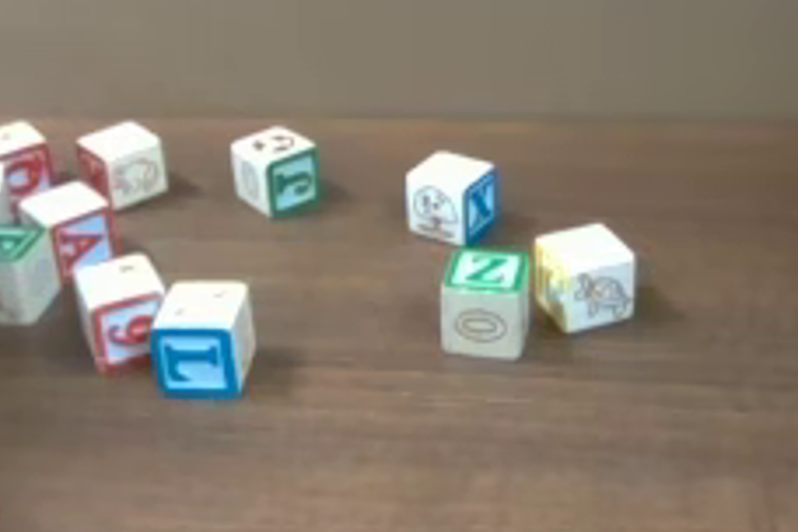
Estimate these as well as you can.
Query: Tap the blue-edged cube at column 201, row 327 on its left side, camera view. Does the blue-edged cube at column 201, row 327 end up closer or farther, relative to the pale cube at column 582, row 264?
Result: closer
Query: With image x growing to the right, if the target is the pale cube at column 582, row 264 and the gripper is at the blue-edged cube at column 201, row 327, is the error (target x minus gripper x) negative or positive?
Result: positive
